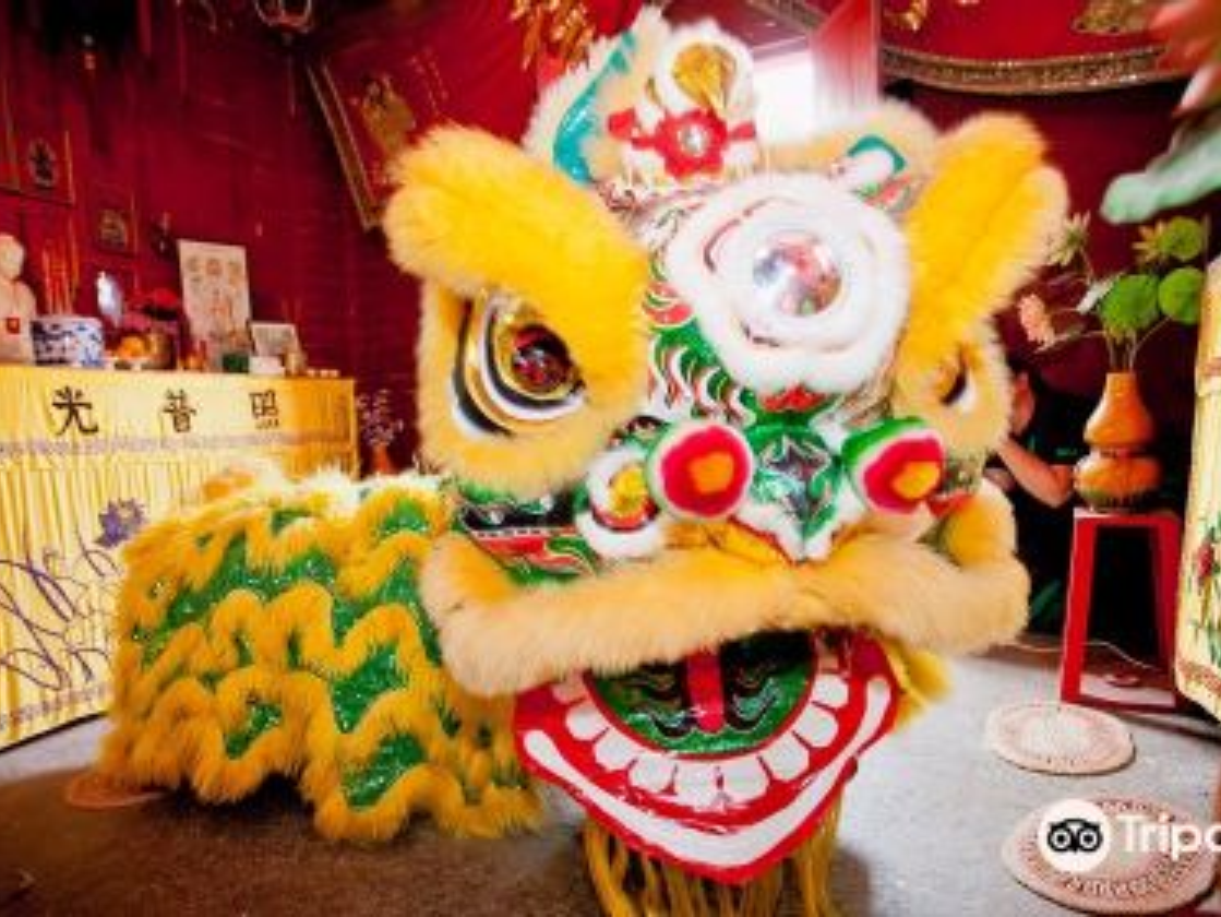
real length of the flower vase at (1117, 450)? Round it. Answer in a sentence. That's around 0.3 m.
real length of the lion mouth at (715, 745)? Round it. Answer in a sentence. That's around 0.4 m.
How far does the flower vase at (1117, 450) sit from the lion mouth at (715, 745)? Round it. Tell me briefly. Looks like 1.3 m.
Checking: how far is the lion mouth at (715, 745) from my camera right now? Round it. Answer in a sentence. It's 1.0 m away.
